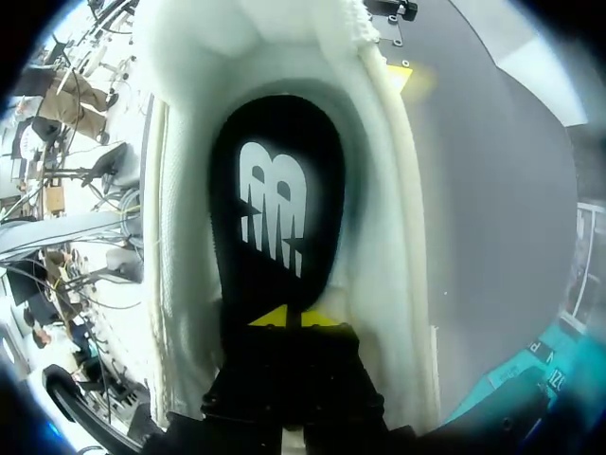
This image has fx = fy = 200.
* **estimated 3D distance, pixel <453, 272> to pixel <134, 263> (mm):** 1019
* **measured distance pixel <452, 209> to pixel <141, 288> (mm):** 1024
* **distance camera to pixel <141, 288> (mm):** 672
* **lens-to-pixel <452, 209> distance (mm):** 108
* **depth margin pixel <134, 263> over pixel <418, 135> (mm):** 567
